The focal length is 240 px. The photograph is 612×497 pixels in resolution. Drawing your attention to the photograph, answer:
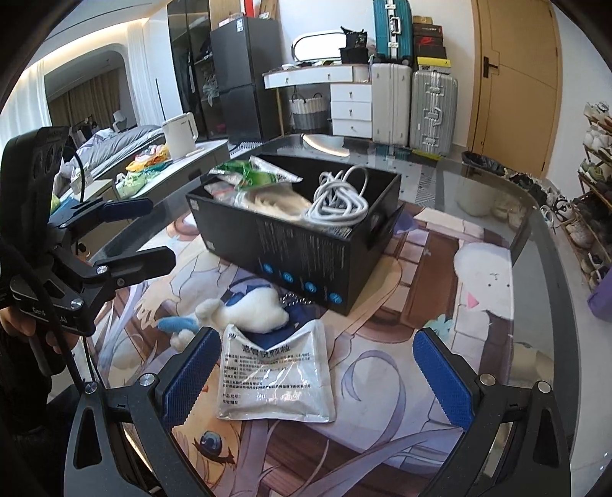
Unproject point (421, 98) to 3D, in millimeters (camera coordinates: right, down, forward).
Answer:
(747, -1199, 1257)

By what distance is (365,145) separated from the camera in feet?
1.71

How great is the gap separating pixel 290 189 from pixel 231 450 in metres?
0.23

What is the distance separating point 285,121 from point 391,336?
2470mm

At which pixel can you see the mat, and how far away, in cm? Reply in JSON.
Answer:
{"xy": [402, 344], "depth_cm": 16.0}

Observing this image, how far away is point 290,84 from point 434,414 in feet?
7.35

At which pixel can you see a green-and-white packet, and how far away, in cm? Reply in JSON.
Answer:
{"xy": [249, 174], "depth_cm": 19.6}

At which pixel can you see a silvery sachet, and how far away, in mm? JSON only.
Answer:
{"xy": [275, 377], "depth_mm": 138}

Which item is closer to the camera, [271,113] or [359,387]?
[359,387]

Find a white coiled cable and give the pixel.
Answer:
(339,205)

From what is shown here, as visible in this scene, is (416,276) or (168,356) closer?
(168,356)

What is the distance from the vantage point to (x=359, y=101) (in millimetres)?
1496

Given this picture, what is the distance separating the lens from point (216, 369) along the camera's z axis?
0.15 m

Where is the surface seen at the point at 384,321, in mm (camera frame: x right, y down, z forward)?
(52, 44, 175)

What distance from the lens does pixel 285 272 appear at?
183 mm

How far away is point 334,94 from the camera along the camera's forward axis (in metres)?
1.53

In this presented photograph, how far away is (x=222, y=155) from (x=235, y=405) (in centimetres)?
117.5

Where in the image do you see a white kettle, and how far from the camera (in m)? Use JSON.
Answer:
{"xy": [180, 134], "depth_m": 0.866}

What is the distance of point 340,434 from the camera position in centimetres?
11.8

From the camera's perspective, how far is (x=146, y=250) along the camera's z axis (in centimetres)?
11.1

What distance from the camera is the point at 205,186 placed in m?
0.20

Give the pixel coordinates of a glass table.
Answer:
(536, 229)

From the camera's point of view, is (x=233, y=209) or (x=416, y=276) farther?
(x=416, y=276)
